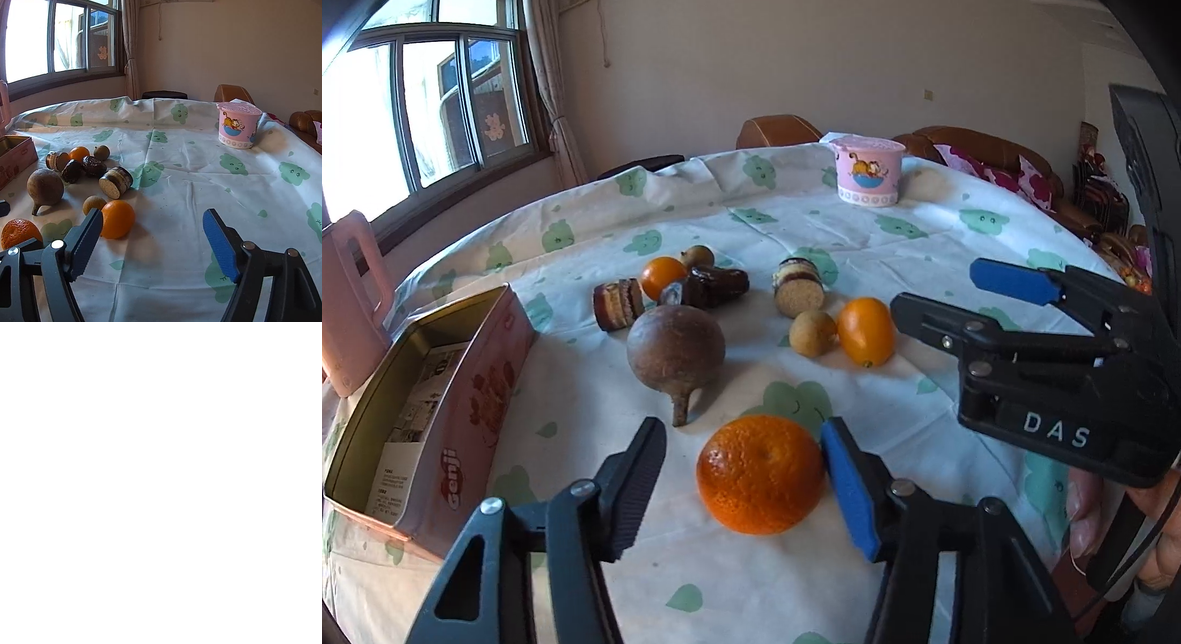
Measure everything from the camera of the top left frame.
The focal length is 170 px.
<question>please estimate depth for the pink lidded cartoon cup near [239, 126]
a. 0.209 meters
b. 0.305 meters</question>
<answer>b. 0.305 meters</answer>
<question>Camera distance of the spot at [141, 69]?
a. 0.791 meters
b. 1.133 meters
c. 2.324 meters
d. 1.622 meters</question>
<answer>c. 2.324 meters</answer>
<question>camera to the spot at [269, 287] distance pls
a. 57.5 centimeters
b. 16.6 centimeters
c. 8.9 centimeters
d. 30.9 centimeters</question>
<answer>c. 8.9 centimeters</answer>
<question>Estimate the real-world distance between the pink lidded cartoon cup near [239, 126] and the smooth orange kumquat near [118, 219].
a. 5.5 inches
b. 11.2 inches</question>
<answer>b. 11.2 inches</answer>
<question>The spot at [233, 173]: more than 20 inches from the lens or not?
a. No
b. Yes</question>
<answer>a. No</answer>
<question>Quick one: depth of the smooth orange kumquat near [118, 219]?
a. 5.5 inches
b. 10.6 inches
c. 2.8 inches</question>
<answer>a. 5.5 inches</answer>
